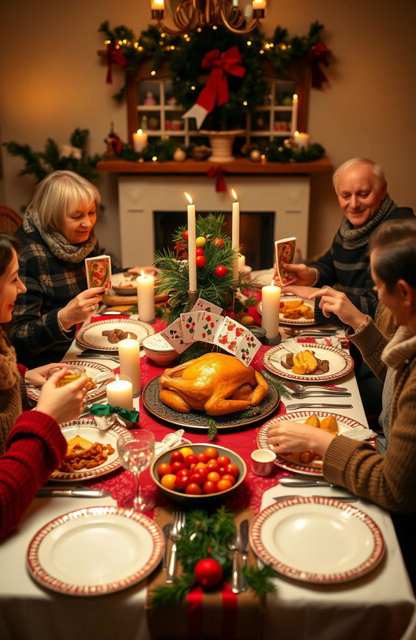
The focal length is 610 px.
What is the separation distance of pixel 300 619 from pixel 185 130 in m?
4.19

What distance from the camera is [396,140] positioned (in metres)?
4.79

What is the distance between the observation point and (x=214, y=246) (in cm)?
201

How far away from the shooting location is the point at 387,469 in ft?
4.17

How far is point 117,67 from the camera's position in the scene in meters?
4.67

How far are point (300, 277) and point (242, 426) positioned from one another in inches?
50.9

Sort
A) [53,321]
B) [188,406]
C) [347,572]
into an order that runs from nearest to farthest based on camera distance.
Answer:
1. [347,572]
2. [188,406]
3. [53,321]

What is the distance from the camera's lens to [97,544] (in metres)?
1.22

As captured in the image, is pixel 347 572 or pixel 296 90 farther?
pixel 296 90

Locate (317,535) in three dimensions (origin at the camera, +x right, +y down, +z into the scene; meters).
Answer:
(0.22, 0.44, 1.24)

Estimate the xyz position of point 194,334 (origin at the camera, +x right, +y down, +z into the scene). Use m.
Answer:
(-0.04, 0.05, 1.89)

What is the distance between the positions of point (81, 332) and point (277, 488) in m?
1.21

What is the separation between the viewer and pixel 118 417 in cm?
167

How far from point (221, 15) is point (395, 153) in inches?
98.5

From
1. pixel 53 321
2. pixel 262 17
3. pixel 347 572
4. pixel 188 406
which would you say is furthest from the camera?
pixel 262 17

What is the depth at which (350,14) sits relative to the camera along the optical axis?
4.49 meters

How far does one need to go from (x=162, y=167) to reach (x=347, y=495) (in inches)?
139

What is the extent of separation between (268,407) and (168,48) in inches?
142

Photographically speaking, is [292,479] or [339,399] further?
[339,399]

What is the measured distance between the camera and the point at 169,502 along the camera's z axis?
136 centimetres

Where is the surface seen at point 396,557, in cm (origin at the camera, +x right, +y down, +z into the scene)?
(37, 46, 118)

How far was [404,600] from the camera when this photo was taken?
109cm

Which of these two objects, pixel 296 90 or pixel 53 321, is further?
pixel 296 90
